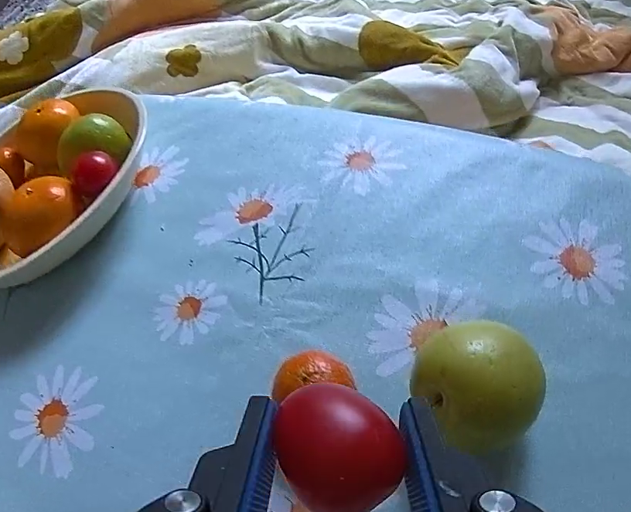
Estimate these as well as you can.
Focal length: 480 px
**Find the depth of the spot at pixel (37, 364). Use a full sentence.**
In camera coordinates, the spot at pixel (37, 364) has a depth of 9.5 inches.

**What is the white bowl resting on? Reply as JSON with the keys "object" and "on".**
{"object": "white bowl", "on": "light blue floral cloth"}

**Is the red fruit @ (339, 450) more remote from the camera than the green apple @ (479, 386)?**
no

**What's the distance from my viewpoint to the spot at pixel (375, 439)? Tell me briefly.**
The spot at pixel (375, 439) sits 3.9 inches from the camera.

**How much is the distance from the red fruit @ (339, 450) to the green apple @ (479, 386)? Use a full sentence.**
The direct distance between the red fruit @ (339, 450) and the green apple @ (479, 386) works out to 3.1 inches.

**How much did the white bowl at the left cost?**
I can't tell the bowl's price from a photo.

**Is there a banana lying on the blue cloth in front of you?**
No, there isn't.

